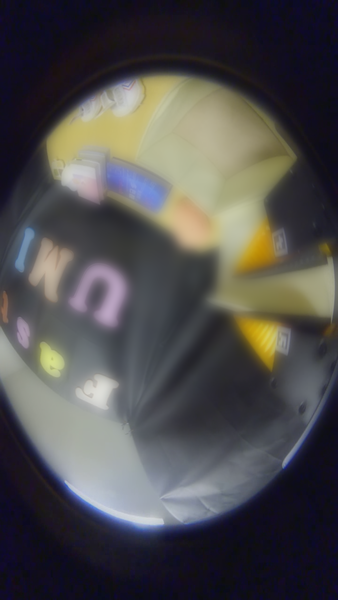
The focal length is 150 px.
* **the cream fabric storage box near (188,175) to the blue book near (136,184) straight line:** 284 millimetres
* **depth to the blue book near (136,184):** 405 millimetres
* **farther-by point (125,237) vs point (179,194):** 301 millimetres
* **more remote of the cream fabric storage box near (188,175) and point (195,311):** Point (195,311)
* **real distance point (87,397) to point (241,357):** 1048 millimetres
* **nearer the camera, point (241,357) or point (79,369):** Point (241,357)
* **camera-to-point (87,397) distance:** 674 millimetres
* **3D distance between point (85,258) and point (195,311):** 719 millimetres
